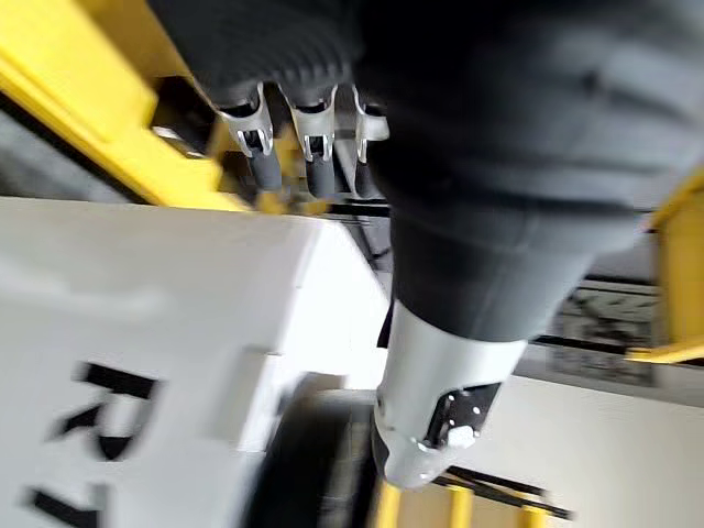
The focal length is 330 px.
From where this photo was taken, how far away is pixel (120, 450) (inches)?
7.0

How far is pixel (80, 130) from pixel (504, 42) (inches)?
23.6

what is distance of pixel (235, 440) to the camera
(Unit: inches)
6.6

